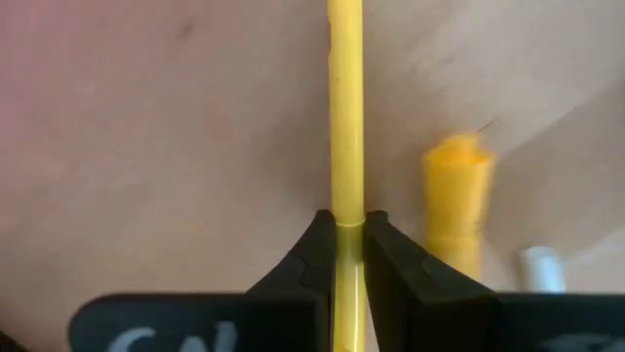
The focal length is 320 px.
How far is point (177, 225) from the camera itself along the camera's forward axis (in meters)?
0.112

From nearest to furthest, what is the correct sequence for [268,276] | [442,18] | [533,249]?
[268,276] → [442,18] → [533,249]

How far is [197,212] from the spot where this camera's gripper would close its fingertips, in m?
0.050

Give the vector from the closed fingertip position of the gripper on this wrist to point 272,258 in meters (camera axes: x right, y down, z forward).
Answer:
(-0.024, 0.012, 0.005)

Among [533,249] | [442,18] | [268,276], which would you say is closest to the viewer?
[268,276]

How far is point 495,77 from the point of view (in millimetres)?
93

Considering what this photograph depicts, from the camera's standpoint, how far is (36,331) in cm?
13.1

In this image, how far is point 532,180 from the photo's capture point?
10.3cm

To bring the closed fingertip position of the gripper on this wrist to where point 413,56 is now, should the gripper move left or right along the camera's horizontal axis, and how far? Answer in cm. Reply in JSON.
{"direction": "right", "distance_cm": 1.9}

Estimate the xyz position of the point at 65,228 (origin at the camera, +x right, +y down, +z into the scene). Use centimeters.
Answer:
(-9.0, 2.0, 11.5)

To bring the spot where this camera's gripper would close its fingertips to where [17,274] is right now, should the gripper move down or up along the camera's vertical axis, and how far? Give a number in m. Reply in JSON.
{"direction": "down", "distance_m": 0.020}

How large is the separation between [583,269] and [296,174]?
109mm

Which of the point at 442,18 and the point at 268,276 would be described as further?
the point at 442,18

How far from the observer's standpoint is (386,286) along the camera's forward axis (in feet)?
0.235

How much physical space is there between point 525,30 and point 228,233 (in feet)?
0.366

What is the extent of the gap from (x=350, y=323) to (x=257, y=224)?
0.144 feet

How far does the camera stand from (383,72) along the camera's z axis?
94mm

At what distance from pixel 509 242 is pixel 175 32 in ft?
0.421

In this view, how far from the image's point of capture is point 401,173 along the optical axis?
10.3cm

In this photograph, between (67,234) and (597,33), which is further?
(67,234)

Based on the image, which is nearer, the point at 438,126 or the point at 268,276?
the point at 268,276

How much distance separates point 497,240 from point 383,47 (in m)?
0.077

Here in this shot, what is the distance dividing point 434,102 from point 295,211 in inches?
2.20

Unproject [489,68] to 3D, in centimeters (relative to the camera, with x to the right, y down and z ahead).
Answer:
(5.3, -3.1, 9.2)

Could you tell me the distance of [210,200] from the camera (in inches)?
4.24

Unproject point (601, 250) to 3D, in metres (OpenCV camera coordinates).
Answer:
(0.102, 0.027, 0.110)

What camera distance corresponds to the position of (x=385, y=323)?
0.073 meters
